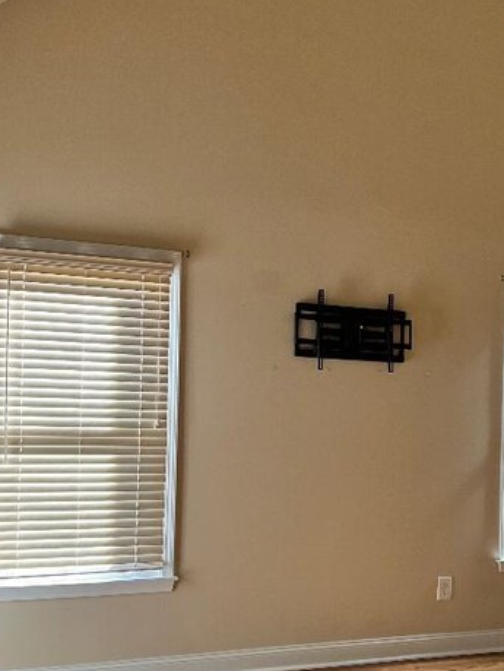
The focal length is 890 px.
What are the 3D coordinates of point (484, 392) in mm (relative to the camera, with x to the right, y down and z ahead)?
(1343, 329, 5043)

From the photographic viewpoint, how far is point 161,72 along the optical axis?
180 inches

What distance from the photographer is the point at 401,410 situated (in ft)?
16.0

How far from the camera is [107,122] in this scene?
4479 millimetres

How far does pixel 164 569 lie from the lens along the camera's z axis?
439 centimetres

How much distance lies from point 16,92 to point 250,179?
46.9 inches

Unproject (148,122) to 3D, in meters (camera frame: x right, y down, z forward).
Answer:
(-0.51, -1.05, 4.55)

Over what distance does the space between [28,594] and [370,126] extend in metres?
3.01

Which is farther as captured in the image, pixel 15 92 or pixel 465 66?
pixel 465 66

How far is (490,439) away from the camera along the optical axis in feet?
16.5

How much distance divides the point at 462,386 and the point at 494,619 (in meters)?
1.37

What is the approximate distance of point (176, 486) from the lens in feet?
14.5

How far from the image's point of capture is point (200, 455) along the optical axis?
450 cm

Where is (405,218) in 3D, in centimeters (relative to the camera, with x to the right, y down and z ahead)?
(86, -64, 496)

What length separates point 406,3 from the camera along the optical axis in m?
5.04

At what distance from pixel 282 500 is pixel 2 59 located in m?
2.53

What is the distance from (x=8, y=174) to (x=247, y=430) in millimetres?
1688

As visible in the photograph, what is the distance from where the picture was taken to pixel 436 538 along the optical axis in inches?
192

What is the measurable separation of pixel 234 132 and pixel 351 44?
2.79 ft
